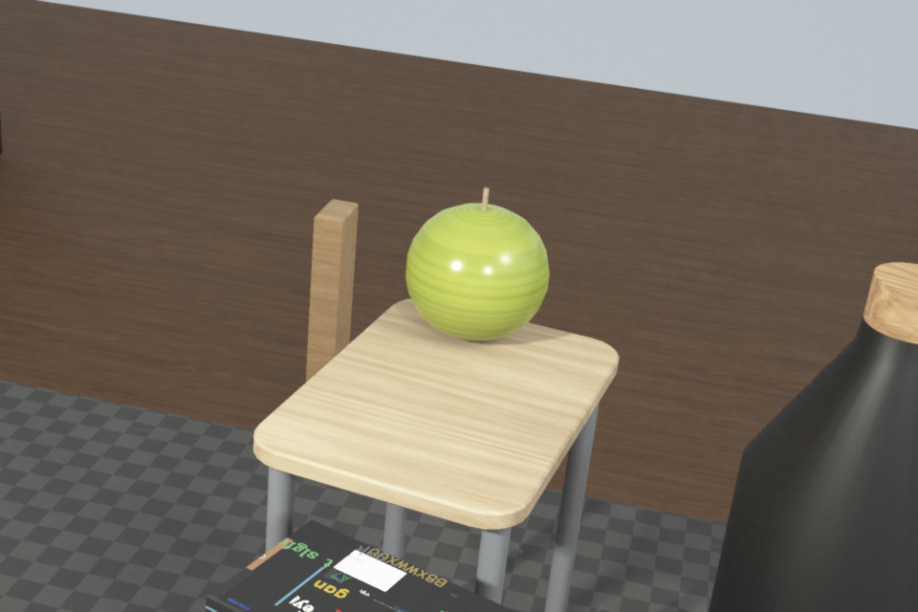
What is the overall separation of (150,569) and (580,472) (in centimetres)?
28.2

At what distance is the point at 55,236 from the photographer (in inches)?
114.15

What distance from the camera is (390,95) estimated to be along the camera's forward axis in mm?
4234

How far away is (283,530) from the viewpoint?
51.5cm

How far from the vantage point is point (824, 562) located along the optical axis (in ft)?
1.38

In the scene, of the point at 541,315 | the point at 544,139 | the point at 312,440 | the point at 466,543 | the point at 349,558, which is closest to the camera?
the point at 349,558

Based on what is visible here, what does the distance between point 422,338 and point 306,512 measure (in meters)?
0.27

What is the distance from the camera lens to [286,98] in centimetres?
407.8

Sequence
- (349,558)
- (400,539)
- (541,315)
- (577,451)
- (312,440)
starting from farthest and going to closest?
(541,315) → (400,539) → (577,451) → (312,440) → (349,558)

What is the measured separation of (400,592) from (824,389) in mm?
157

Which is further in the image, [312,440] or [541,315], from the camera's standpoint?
[541,315]

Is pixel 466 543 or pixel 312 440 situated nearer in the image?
pixel 312 440

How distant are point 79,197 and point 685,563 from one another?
2.60 meters

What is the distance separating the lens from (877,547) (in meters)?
0.41

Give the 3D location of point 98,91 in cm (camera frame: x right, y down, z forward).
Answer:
(-110.8, -65.9, 396.1)

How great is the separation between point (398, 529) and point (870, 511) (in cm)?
30.1

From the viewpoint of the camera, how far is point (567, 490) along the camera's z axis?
24.22 inches

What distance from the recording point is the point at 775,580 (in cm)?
43.4

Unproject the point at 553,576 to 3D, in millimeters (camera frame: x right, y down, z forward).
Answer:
(46, 133, 636)

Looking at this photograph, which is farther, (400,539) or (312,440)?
(400,539)

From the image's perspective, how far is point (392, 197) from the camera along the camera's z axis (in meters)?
3.34

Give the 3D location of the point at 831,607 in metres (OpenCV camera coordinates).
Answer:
(0.122, 0.099, 0.423)

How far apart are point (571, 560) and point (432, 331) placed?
0.14 m
